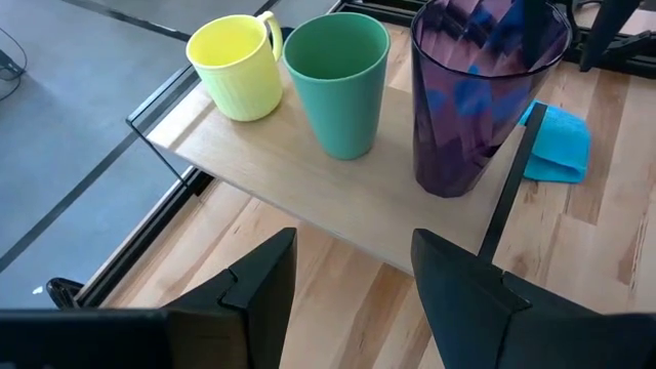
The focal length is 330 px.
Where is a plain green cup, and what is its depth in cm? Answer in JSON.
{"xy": [338, 87], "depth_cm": 24.9}
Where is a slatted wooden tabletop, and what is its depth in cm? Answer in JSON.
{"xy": [605, 231], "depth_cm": 42.3}
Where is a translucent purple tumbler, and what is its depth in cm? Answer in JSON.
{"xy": [477, 103], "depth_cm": 20.2}
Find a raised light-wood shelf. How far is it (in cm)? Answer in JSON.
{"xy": [306, 195], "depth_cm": 34.1}
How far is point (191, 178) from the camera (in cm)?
52.9
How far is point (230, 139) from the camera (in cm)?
39.2
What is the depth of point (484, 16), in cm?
23.1
